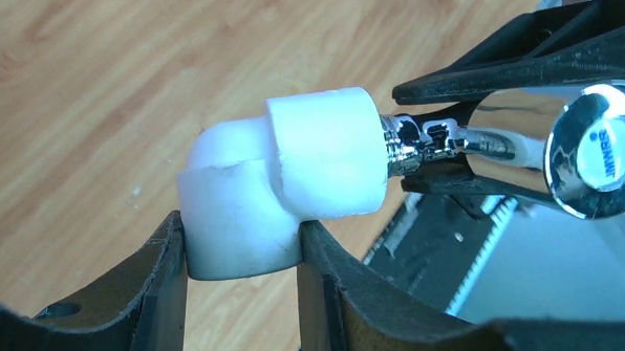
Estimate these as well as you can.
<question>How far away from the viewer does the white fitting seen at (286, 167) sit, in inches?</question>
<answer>I'd say 4.7 in.</answer>
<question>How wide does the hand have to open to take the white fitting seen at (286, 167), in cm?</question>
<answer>I'd put it at 5.7 cm.</answer>
